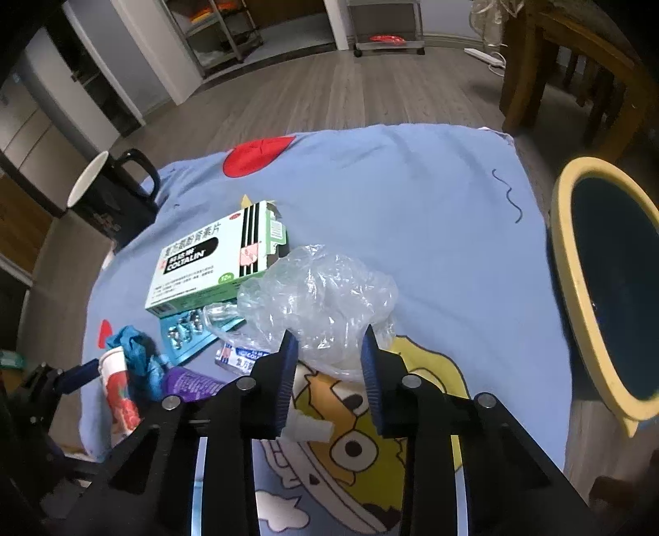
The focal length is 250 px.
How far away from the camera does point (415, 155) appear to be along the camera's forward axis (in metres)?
0.205

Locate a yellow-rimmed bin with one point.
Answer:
(577,289)

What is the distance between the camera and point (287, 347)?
0.317 ft

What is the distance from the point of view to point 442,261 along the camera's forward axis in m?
0.161

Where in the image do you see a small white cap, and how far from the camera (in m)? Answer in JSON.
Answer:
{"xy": [309, 429], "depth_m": 0.124}

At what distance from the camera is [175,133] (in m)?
0.948

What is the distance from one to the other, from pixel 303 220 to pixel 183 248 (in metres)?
0.112

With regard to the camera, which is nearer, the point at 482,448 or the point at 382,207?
the point at 482,448

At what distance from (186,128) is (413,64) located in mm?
1069

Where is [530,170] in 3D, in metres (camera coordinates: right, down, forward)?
(0.491, -0.250, 0.441)

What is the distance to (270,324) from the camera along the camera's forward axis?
12.4cm

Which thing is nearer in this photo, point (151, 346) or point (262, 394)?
point (262, 394)

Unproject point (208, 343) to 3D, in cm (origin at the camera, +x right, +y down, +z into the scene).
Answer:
(-9.4, 5.5, 17.4)

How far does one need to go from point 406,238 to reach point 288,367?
0.414 ft

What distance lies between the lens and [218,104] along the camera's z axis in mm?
954

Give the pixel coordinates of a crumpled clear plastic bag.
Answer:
(317, 293)

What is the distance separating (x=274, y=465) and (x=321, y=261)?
14.0 cm

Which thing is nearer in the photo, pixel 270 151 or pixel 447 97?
pixel 270 151

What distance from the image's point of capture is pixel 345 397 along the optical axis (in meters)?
0.145

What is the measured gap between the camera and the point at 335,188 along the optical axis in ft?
0.690
